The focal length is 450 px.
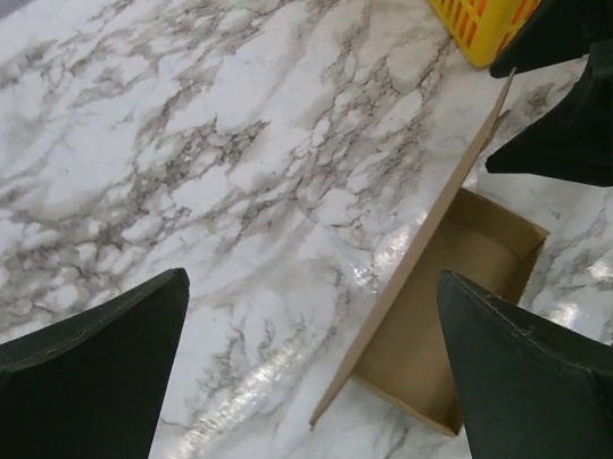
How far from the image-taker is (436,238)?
414mm

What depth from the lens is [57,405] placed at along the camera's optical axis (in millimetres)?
82

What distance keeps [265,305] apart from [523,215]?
25.9 cm

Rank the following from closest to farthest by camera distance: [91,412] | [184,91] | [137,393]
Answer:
[91,412], [137,393], [184,91]

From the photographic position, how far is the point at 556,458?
70mm

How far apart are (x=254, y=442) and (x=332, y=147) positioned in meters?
0.282

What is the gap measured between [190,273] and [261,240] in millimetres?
72

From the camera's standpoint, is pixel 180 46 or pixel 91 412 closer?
pixel 91 412

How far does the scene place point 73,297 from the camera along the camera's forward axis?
1.380ft

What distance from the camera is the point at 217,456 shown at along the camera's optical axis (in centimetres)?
36.7

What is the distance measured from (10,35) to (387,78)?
44.2 cm

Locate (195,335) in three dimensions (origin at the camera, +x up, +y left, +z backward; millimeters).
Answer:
(-94, 98, -401)

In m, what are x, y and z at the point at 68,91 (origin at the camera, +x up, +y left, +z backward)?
(0.152, 0.262, -0.499)

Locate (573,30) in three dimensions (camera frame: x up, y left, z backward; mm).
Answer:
(137, -184, -293)

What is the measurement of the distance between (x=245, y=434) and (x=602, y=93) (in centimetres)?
34.7

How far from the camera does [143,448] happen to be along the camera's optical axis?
0.388ft

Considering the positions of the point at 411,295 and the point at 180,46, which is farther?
the point at 180,46

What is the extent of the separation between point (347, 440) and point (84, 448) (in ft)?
1.023

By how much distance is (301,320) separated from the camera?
398mm

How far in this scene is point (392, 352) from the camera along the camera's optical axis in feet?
1.256

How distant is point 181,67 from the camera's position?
0.500 metres

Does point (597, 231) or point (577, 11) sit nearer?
point (577, 11)

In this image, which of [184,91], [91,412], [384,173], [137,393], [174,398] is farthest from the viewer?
[184,91]
